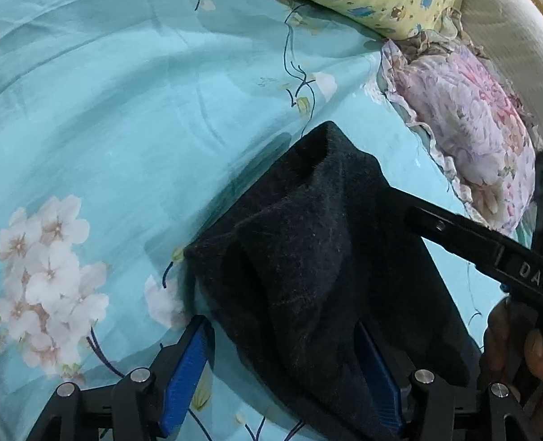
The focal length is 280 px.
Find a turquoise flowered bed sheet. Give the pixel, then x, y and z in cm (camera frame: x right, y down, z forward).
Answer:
[108, 127], at (-7.3, -4.4, 10.4)

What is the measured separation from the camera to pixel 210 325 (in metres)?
0.105

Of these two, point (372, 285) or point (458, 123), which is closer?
point (372, 285)

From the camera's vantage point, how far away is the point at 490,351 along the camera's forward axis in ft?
0.420

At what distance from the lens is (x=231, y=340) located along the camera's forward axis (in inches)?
4.32

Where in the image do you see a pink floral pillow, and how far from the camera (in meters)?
[467, 127], 0.328 meters

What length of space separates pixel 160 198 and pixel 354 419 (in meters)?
0.139

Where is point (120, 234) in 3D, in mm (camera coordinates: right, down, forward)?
(-59, 4, 97)

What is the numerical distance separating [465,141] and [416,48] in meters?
0.169

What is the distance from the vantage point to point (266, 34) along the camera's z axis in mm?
190

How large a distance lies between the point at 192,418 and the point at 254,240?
0.077 m

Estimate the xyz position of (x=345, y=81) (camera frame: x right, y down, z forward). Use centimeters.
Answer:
(6.5, -12.7, 22.2)

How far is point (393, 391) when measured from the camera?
6.3 centimetres

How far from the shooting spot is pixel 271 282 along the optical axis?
95mm

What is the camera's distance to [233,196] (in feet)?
0.426

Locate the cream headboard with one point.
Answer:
[512, 38]

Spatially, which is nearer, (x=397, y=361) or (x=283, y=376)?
(x=397, y=361)

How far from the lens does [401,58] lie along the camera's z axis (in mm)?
330

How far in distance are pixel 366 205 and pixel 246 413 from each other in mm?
117

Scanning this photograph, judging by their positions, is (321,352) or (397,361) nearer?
(397,361)
